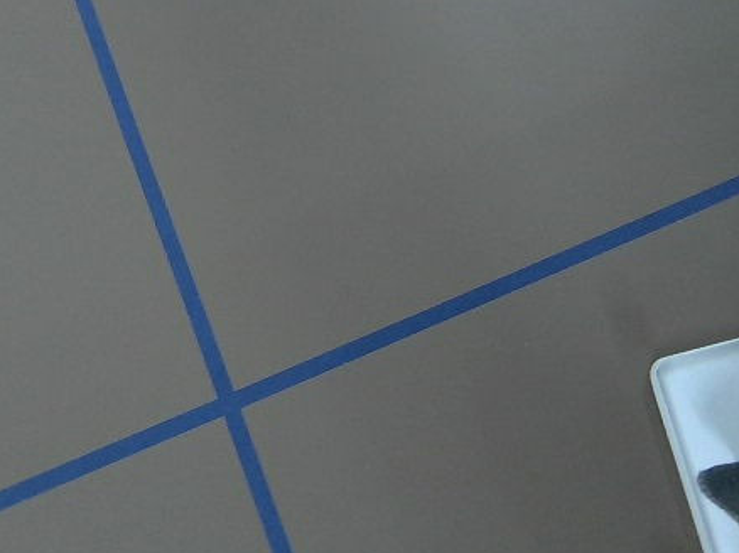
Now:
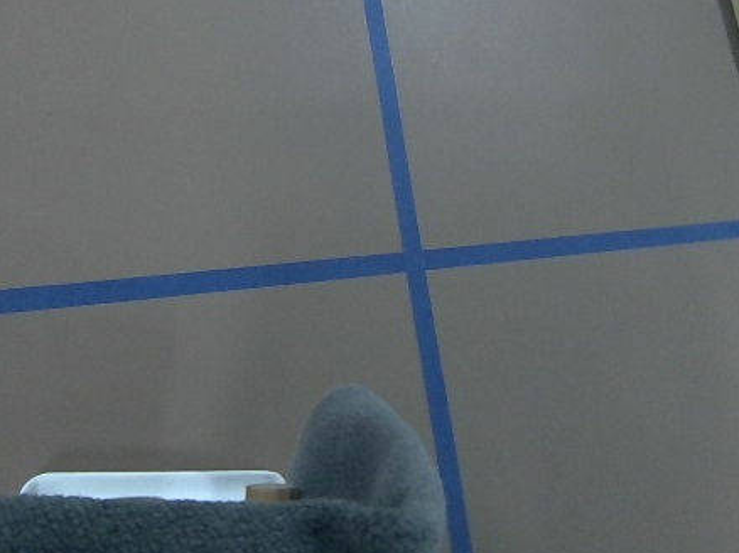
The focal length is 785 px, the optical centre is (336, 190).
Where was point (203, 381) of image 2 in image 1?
[730, 273]
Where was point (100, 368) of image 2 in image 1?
[657, 284]
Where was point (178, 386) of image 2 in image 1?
[715, 281]
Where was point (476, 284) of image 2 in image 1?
out of view
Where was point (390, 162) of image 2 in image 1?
out of view
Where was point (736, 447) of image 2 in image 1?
out of view
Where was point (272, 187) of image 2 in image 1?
[719, 119]
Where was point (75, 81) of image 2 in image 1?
[551, 92]
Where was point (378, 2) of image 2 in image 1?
out of view
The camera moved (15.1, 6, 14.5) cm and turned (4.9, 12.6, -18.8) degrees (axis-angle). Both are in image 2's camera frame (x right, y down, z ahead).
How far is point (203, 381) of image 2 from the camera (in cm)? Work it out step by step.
Match in image 1: (730, 273)
Lens distortion: small
With the camera's turn undone = (730, 273) rotated by (-4.9, -12.6, 18.8) degrees = (486, 421)
Parallax in x = 486 − 203 = 283 px
Pixels from centre = 486 − 336 = 150 px
Depth = (focal length × move right − pixels from centre × move ahead) / parallax = (785 × 15.1 − 150 × 14.5) / 283 = (11853.5 − 2175) / 283 = 9678.5 / 283 = 34.2 cm
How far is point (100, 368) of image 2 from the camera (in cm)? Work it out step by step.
Match in image 1: (657, 284)
Lens distortion: small
With the camera's turn undone = (657, 284) rotated by (-4.9, -12.6, 18.8) degrees = (421, 413)
Parallax in x = 421 − 100 = 321 px
Pixels from centre = 421 − 336 = 85 px
Depth = (focal length × move right − pixels from centre × move ahead) / parallax = (785 × 15.1 − 85 × 14.5) / 321 = (11853.5 − 1232.5) / 321 = 10621 / 321 = 33.1 cm
